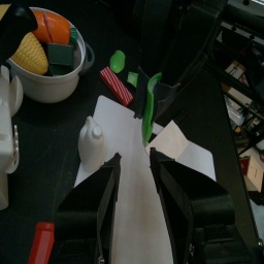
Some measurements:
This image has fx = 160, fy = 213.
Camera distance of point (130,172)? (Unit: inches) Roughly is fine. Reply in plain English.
From the viewpoint of this photo, point (130,172) is 10 in away.

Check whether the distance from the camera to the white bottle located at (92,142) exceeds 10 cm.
yes

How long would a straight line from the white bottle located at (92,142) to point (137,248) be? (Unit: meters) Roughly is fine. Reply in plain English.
The vector from the white bottle located at (92,142) to point (137,248) has a length of 0.12 m.

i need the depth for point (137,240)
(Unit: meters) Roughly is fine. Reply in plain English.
Seen from the camera, point (137,240) lies at a depth of 0.22 m.

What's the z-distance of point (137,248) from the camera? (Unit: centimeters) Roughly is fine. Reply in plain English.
Relative to the camera, point (137,248) sits at a depth of 22 cm.

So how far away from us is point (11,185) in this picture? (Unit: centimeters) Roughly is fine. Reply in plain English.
Measured from the camera, point (11,185) is 19 cm away.

